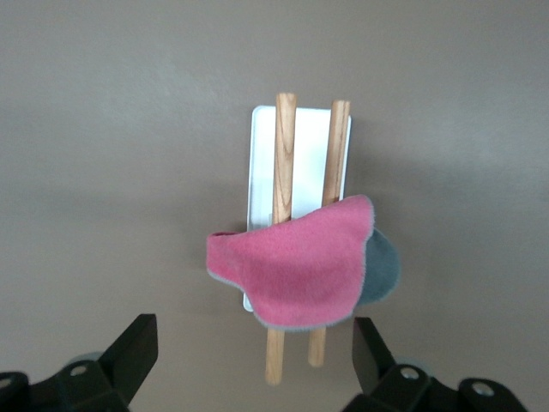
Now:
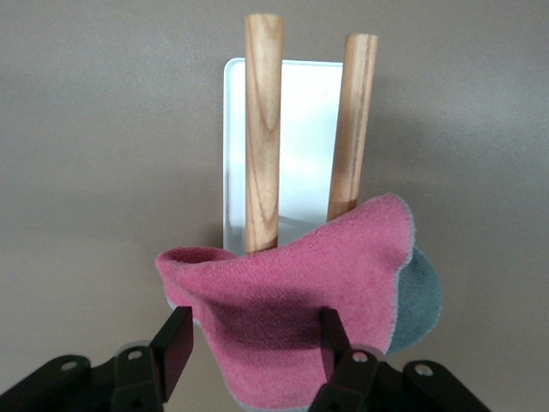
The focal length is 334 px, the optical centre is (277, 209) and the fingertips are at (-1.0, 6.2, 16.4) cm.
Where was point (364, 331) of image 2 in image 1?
[344, 278]
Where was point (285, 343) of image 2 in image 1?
[294, 280]
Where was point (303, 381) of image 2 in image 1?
[305, 307]
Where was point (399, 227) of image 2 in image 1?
[364, 212]
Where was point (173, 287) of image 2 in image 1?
[216, 258]
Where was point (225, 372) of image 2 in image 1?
[255, 302]
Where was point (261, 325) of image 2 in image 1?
[280, 268]
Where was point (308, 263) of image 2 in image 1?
[309, 229]
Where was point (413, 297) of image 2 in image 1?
[378, 263]
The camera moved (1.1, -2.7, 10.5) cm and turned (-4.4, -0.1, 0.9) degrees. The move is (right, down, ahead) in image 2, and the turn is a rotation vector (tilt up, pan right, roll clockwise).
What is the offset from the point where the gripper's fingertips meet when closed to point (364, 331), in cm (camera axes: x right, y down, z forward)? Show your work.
In image 1: (344, 278)
Lens distortion: small
Corrected for the turn = (344, 278) rotated by (4.4, 0.1, -0.9) degrees = (345, 251)
Disparity in y = 251 - 331 = -80 px
Pixels from centre = 251 - 209 = 42 px
Depth = (focal length * move down - pixels from centre * move ahead) / disparity = (334 * (-2.7) - 42 * 10.5) / (-80) = (-901.8 - 441) / (-80) = -1342.8 / (-80) = 16.8 cm
Right of the camera = (x - centre x) * depth / focal length = (364 - 277) * 16.8 / 334 = 4.4 cm
Down from the camera = (y - centre y) * depth / focal length = (331 - 209) * 16.8 / 334 = 6.1 cm
Offset = (right, down, depth) - fingertips = (4.4, 6.1, 16.8) - (-1.0, 6.2, 16.4) = (5.4, -0.1, 0.4) cm
Between the fingers? no
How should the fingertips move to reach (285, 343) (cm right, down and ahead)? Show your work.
In image 1: (294, 280)
Lens distortion: small
Corrected for the turn = (294, 280) rotated by (4.4, 0.1, -0.9) degrees = (295, 253)
Disparity in y = 253 - 343 = -90 px
Pixels from centre = 253 - 209 = 44 px
Depth = (focal length * move down - pixels from centre * move ahead) / disparity = (334 * (-2.7) - 44 * 10.5) / (-90) = (-901.8 - 462) / (-90) = -1363.8 / (-90) = 15.2 cm
Right of the camera = (x - centre x) * depth / focal length = (285 - 277) * 15.2 / 334 = 0.4 cm
Down from the camera = (y - centre y) * depth / focal length = (343 - 209) * 15.2 / 334 = 6.1 cm
Offset = (right, down, depth) - fingertips = (0.4, 6.1, 15.2) - (-1.0, 6.2, 16.4) = (1.4, -0.1, -1.2) cm
Between the fingers? yes
